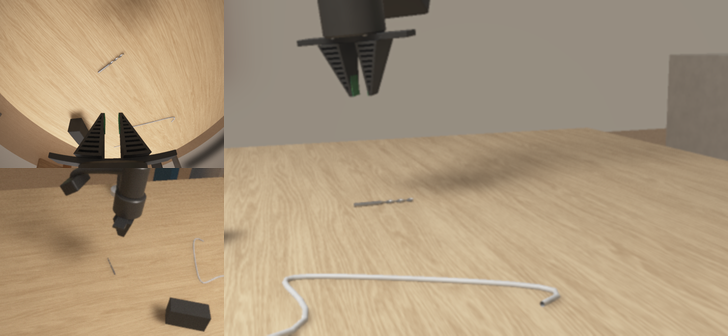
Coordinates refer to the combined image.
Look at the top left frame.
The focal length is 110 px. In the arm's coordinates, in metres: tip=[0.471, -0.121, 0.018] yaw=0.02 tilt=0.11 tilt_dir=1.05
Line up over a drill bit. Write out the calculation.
Drill bit: pixel (110, 63)
Where the gripper would land: (107, 72)
Error right in the picture: about 0.005 m
Error up in the picture: about 0.021 m
Picture right, in the arm's axes = (cos(yaw), sin(yaw)) = (cos(0.02), sin(0.02)) = (1.000, 0.020)
Picture up, in the arm's axes = (-sin(yaw), cos(yaw)) = (-0.020, 1.000)
Move = error right * picture right + error up * picture up = 0.005 * (1.000, 0.020) + 0.021 * (-0.020, 1.000) = (0.005, 0.021) m
Target = tip + move = (0.471, -0.121) + (0.005, 0.021) = (0.476, -0.100) m
Distance to move = sqrt(0.005^2 + 0.021^2) = 0.022 m
Already lined up (within 0.02 m)? 0.022 >= 0.02, so no
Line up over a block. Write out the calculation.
Block: pixel (77, 129)
Where the gripper would land: (107, 72)
Error right in the picture: about -0.083 m
Error up in the picture: about -0.132 m
Picture right, in the arm's axes = (cos(yaw), sin(yaw)) = (cos(0.02), sin(0.02)) = (1.000, 0.020)
Picture up, in the arm's axes = (-sin(yaw), cos(yaw)) = (-0.020, 1.000)
Move = error right * picture right + error up * picture up = -0.083 * (1.000, 0.020) + (-0.132) * (-0.020, 1.000) = (-0.080, -0.134) m
Target = tip + move = (0.471, -0.121) + (-0.080, -0.134) = (0.391, -0.255) m
Distance to move = sqrt((-0.080)^2 + (-0.134)^2) = 0.156 m
Already lined up (within 0.02 m)? 0.156 >= 0.02, so no
